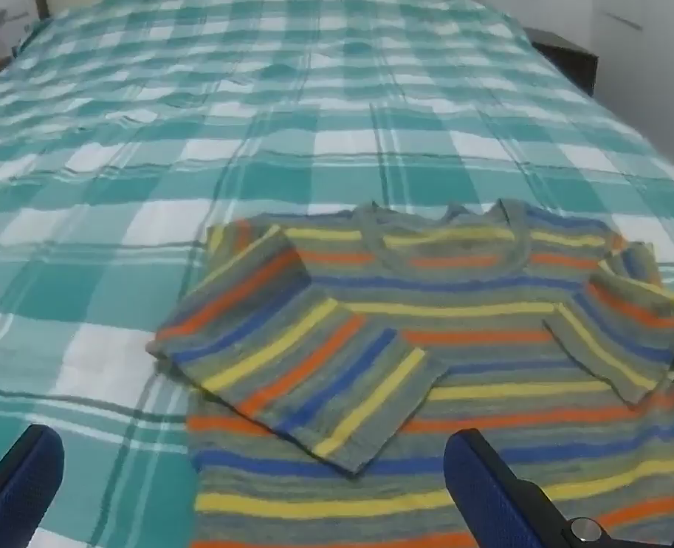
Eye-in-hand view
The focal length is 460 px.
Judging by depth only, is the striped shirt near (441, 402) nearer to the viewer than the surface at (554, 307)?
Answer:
Yes.
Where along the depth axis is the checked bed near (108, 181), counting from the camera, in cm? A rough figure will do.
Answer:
47 cm.
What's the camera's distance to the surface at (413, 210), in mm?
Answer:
421 mm.
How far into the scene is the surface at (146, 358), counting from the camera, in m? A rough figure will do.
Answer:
0.28 m.
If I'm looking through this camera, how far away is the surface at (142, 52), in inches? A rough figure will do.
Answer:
42 in.
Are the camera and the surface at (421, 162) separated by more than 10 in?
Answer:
Yes.
